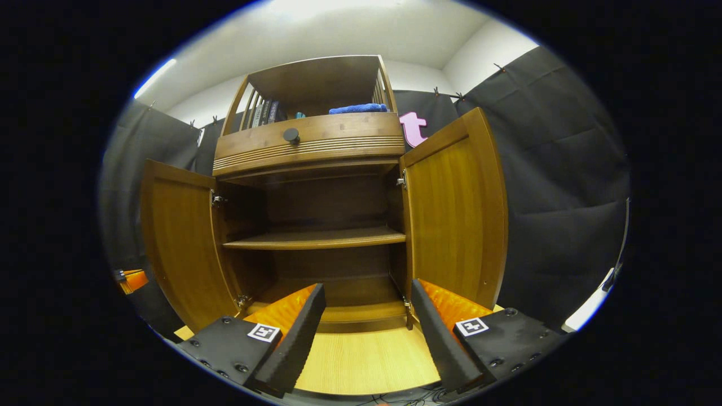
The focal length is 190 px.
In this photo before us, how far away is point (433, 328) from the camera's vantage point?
2.88 inches

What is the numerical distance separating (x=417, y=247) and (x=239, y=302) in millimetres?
590

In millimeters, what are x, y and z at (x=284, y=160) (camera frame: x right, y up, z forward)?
(-201, 138, 422)

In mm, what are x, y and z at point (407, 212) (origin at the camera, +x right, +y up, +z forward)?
(108, -15, 420)

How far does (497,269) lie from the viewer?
0.146m

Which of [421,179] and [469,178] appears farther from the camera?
[421,179]

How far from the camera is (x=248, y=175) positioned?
43.6 centimetres

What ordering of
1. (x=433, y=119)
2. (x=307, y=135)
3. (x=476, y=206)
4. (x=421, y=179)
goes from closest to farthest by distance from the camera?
(x=476, y=206) → (x=421, y=179) → (x=307, y=135) → (x=433, y=119)

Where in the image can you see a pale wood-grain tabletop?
[366,361]

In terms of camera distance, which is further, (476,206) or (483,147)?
(476,206)

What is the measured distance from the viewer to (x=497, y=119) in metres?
0.689

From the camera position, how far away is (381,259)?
854mm

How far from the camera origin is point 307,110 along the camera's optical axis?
0.794 metres

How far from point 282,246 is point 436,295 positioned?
42.9 centimetres

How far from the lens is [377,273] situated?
858 millimetres

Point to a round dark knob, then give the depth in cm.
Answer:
[291,135], 39.1 cm

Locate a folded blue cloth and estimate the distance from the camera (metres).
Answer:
[358,108], 0.449 metres

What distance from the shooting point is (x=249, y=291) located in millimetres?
502

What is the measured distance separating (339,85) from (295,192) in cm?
63.4

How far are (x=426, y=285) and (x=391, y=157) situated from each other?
1.233 ft
